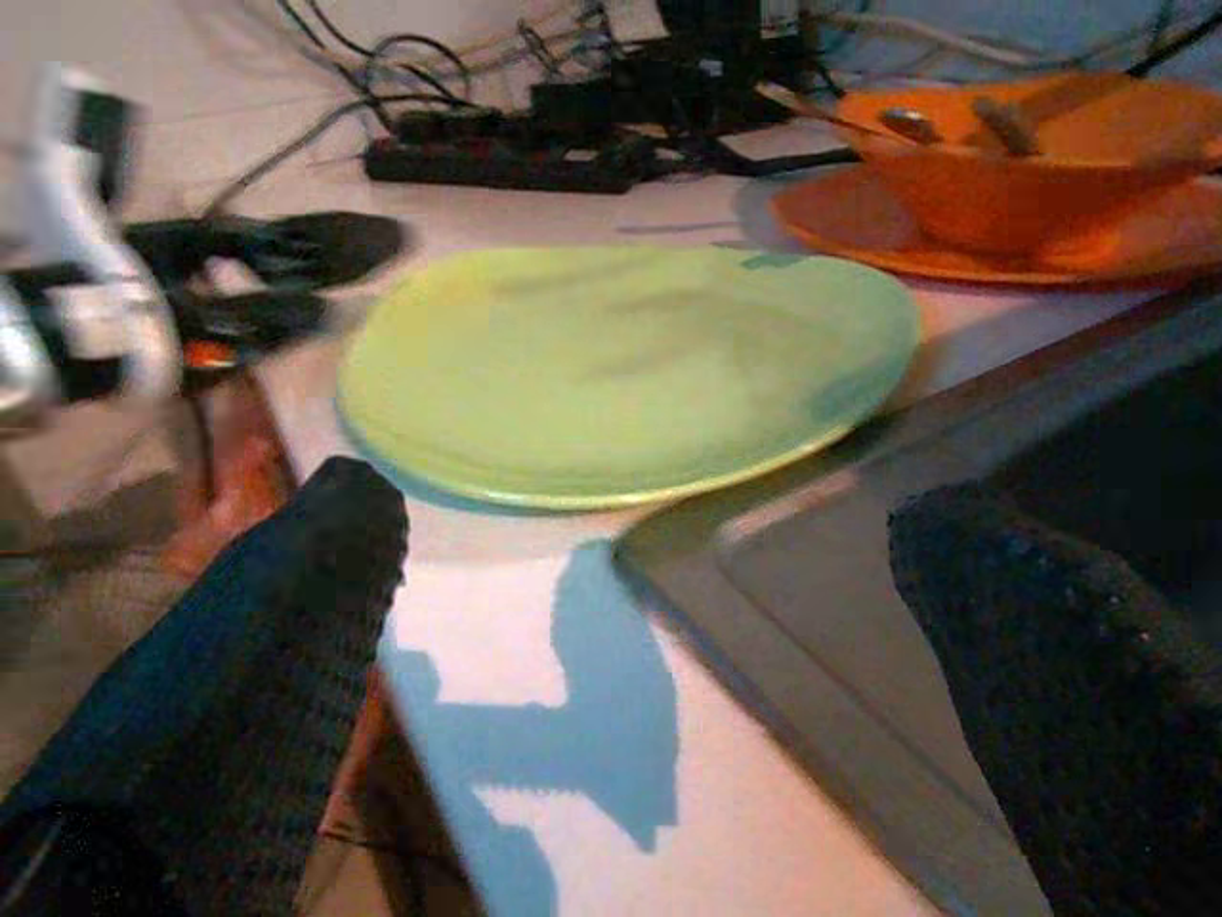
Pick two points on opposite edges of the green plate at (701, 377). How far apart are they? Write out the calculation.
Real size ≈ 21.1 cm
Edges: (340, 377), (900, 377)
Size in the image = 900 − 340 = 560 px
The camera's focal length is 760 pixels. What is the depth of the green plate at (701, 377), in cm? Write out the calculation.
Distance from the camera = focal length × real size / size in the image = 760 × 21.1 / 560 = 28.6 cm
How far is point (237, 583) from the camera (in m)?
0.069
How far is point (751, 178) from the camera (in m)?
0.531
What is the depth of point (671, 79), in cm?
64.0
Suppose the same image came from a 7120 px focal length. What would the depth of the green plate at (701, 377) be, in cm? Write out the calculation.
Distance from the camera = focal length × real size / size in the image = 7120 × 21.1 / 560 = 268.3 cm
